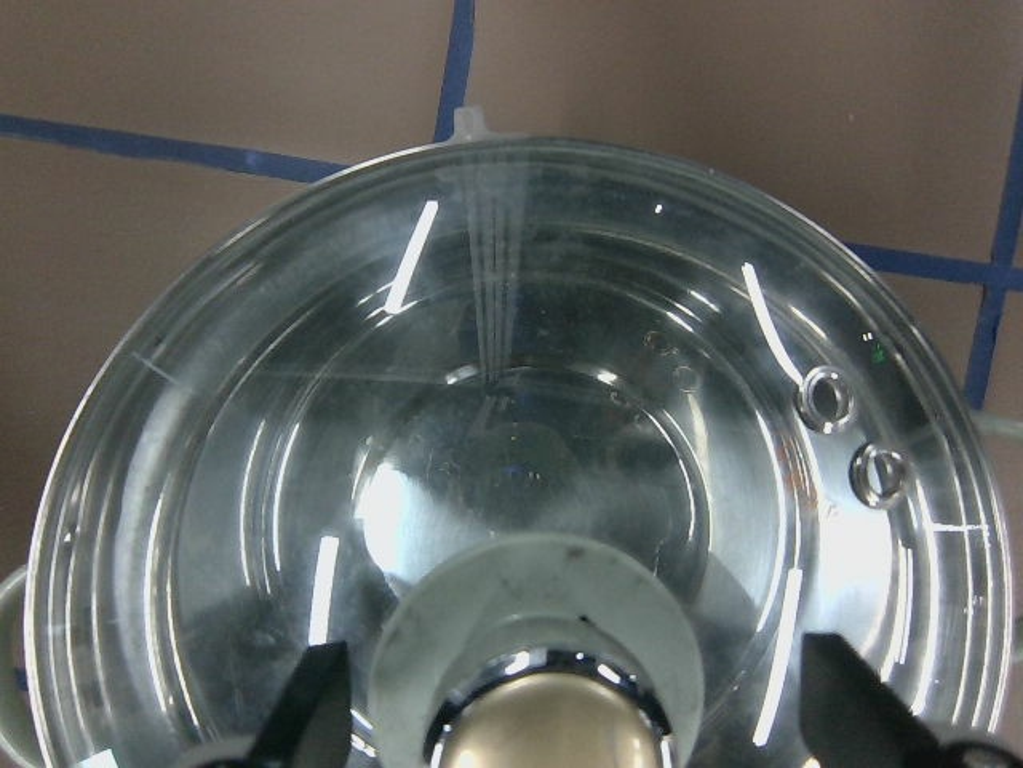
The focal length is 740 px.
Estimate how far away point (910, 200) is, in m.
0.31
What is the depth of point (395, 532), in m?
0.28
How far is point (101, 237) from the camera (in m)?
0.31
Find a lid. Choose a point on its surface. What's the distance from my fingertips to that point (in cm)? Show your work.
Where the fingertips would meet: pixel (569, 652), depth ≈ 16.0 cm
Lid: pixel (477, 343), depth ≈ 25.3 cm
Forward = object depth - fingertip depth = 25.3 - 16.0 = 9.3 cm
Right of the fingertips ≈ -2.5 cm
Down from the fingertips ≈ -7.2 cm
Straight-line distance = √(forward² + right² + down²) = √(9.3² + (-2.5)² + (-7.2)²) = 12.0 cm
